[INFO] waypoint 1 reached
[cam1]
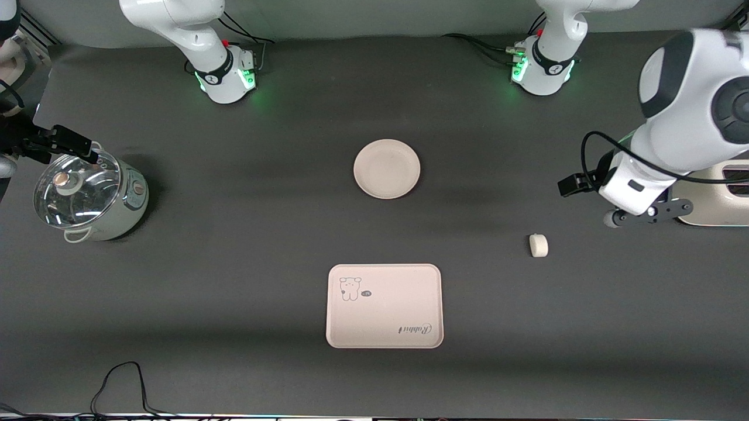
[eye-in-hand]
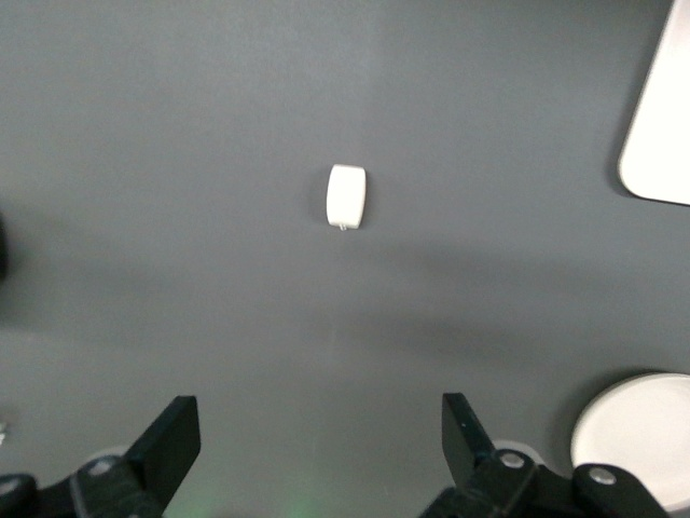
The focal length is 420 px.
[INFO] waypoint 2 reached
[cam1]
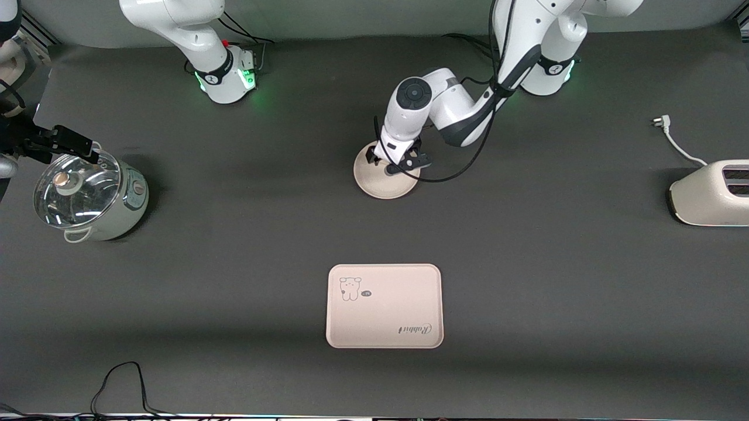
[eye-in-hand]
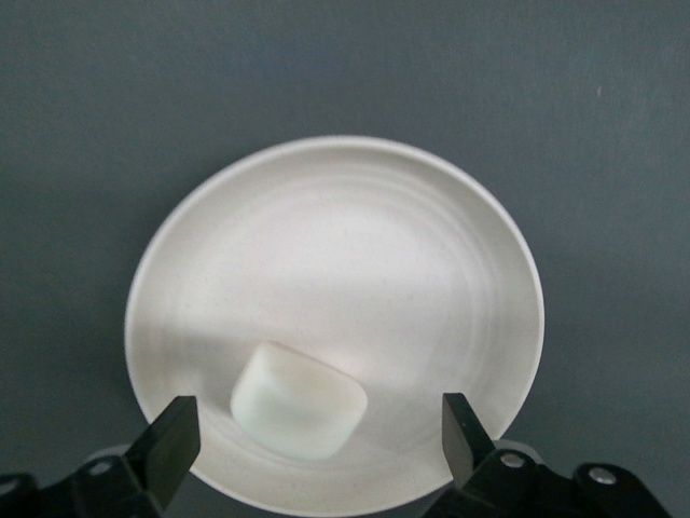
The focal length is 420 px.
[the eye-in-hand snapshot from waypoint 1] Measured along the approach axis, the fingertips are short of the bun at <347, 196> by 27.3 centimetres.
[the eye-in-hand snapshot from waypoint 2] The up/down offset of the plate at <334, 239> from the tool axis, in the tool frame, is 7.0 centimetres up.
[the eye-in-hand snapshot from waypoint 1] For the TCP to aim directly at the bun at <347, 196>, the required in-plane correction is 0.9 centimetres to the right and 10.7 centimetres up.
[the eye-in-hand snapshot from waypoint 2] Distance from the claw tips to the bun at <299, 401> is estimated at 6.7 centimetres.
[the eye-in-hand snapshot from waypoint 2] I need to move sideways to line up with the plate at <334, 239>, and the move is 0.4 centimetres to the right.
